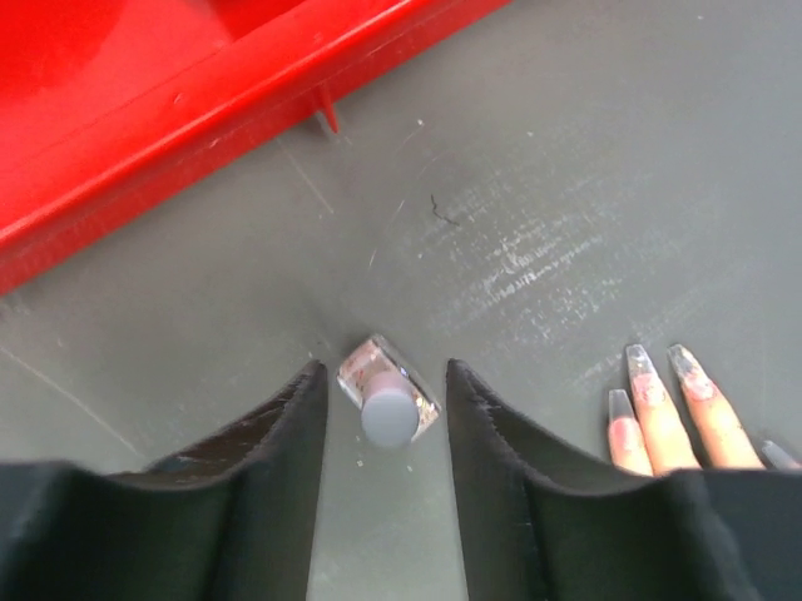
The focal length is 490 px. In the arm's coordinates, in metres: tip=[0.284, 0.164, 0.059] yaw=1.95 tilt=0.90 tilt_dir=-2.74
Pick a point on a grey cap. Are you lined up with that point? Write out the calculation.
Grey cap: pixel (390, 401)
Spot straight below the gripper: (388, 371)
Offset right in the picture ~ 0.002 m
Offset up in the picture ~ -0.006 m
Picture right, in the arm's axes = (cos(yaw), sin(yaw)) = (cos(1.95), sin(1.95)) = (-0.370, 0.929)
Picture up, in the arm's axes = (-sin(yaw), cos(yaw)) = (-0.929, -0.370)
Move = offset right * picture right + offset up * picture up = 0.002 * (-0.370, 0.929) + (-0.006) * (-0.929, -0.370) = (0.005, 0.004) m
Target = tip + move = (0.284, 0.164) + (0.005, 0.004) = (0.289, 0.168) m
Length of the move = sqrt(0.005**2 + 0.004**2) = 0.006 m
Lined up (within 0.02 m)? 0.006 < 0.02, so yes
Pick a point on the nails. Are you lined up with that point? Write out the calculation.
Nails: pixel (639, 363)
Spot straight below the gripper: (388, 371)
Offset right in the picture ~ 0.097 m
Offset up in the picture ~ -0.002 m
Picture right, in the arm's axes = (cos(yaw), sin(yaw)) = (cos(1.95), sin(1.95)) = (-0.370, 0.929)
Picture up, in the arm's axes = (-sin(yaw), cos(yaw)) = (-0.929, -0.370)
Move = offset right * picture right + offset up * picture up = 0.097 * (-0.370, 0.929) + (-0.002) * (-0.929, -0.370) = (-0.034, 0.091) m
Target = tip + move = (0.284, 0.164) + (-0.034, 0.091) = (0.250, 0.255) m
Length of the move = sqrt((-0.034)**2 + 0.091**2) = 0.097 m
Lined up (within 0.02 m)? 0.097 >= 0.02, so no
